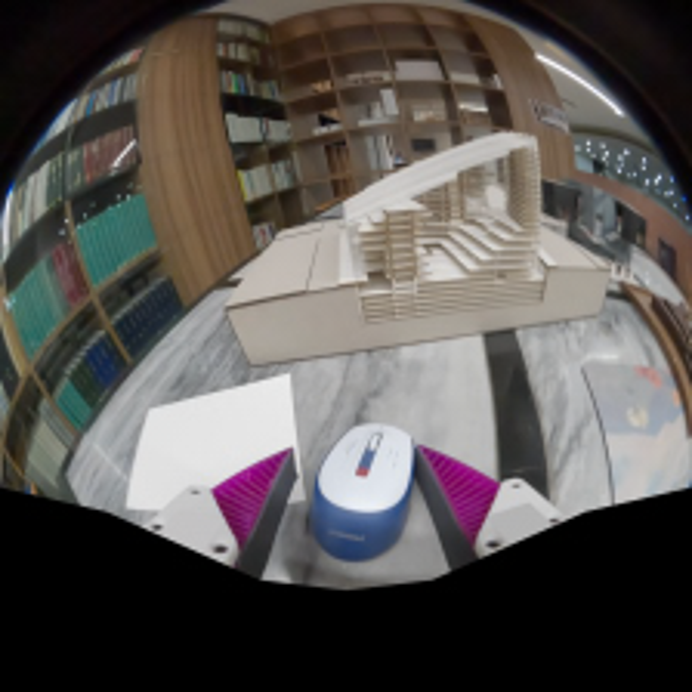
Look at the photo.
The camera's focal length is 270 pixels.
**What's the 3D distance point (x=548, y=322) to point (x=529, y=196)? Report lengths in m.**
0.179

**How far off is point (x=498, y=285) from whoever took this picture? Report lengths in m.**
0.263

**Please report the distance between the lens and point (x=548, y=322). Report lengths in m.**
0.297

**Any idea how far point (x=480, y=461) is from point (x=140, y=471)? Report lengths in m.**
0.340

